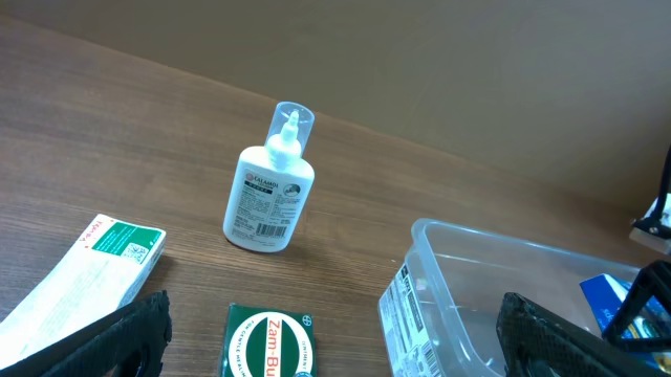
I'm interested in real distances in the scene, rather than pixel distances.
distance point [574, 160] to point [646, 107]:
15.5 centimeters
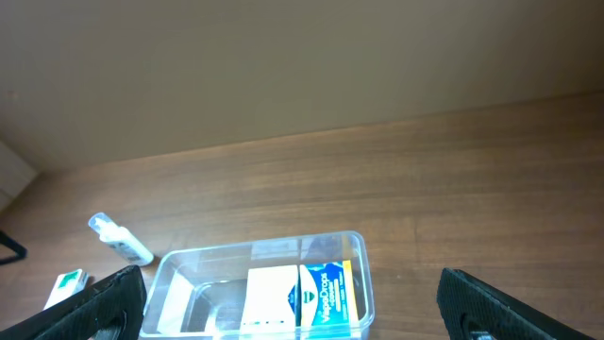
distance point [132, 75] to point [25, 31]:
22.0 centimeters
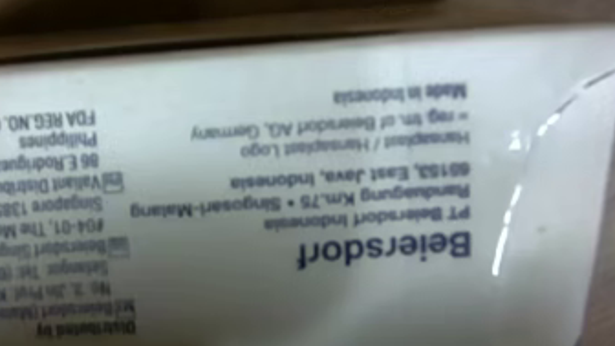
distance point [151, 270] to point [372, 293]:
2.1 centimeters
